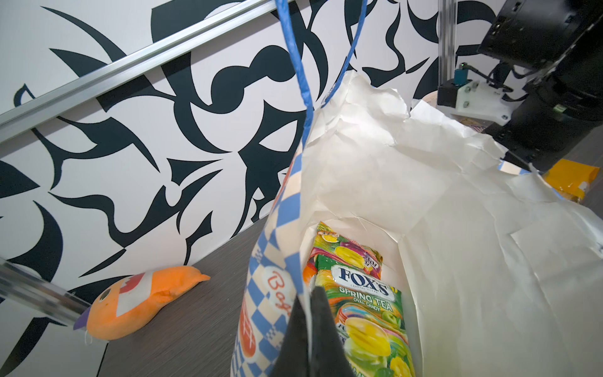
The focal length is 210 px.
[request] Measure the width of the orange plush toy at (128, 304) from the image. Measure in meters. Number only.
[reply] 0.096
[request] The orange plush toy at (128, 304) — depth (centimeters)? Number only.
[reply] 40.6
